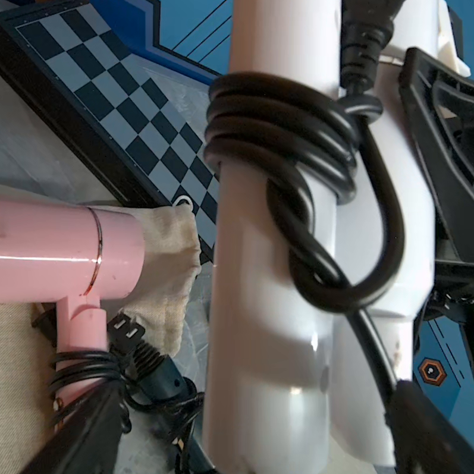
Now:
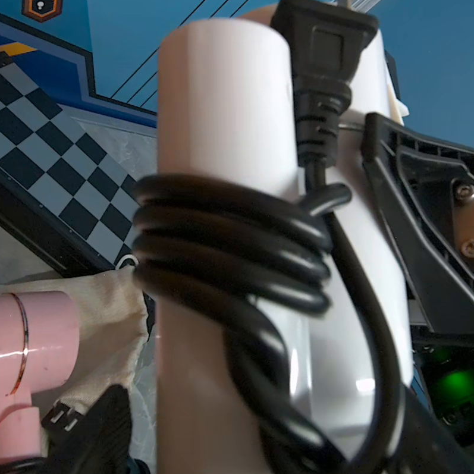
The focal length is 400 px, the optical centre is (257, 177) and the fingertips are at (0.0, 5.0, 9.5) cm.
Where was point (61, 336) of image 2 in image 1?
[128, 252]
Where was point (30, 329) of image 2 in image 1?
[104, 240]
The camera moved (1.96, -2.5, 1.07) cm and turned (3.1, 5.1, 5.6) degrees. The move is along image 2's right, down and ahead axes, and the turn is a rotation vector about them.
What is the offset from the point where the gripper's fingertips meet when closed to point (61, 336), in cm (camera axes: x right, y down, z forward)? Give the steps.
In image 1: (128, 252)
Lens distortion: small, but non-square pixels can throw off triangulation
Estimated depth ≈ 28.4 cm
Right of the camera ≈ -13.9 cm
Down from the camera ≈ 10.6 cm
Offset = (right, down, depth) − fingertips = (-13.9, 10.6, 28.4) − (0.0, 5.0, 9.5) = (-13.9, 5.6, 18.9) cm
Would closing now pinch that exact spot? no
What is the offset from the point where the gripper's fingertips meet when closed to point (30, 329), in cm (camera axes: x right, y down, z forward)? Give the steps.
In image 1: (104, 240)
Lens distortion: small, but non-square pixels can throw off triangulation
Estimated depth ≈ 27.0 cm
Right of the camera ≈ -15.3 cm
Down from the camera ≈ 9.6 cm
Offset = (right, down, depth) − fingertips = (-15.3, 9.6, 27.0) − (0.0, 5.0, 9.5) = (-15.3, 4.6, 17.5) cm
Would closing now pinch that exact spot? no
